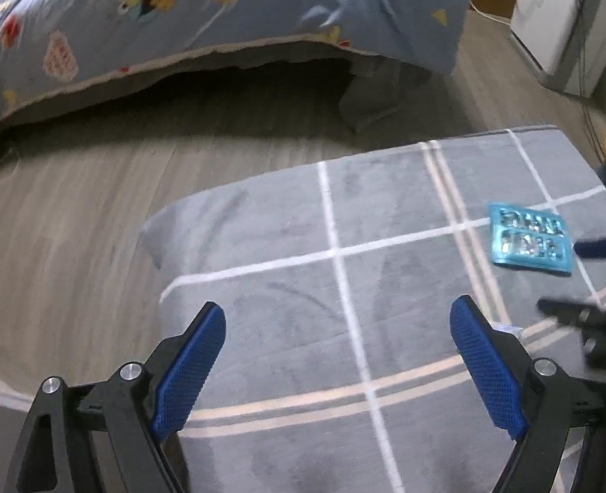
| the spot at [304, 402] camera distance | 8.8in |
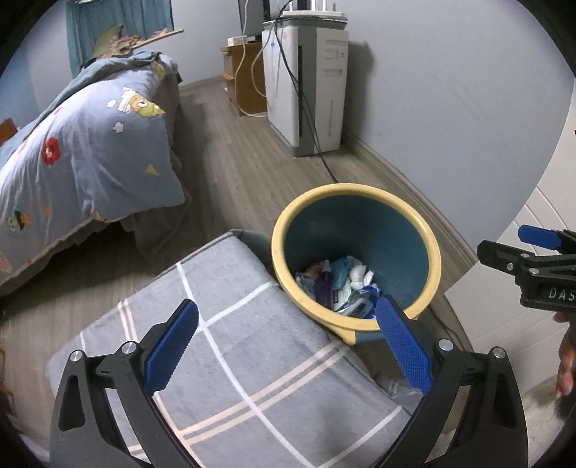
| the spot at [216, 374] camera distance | 9.0in |
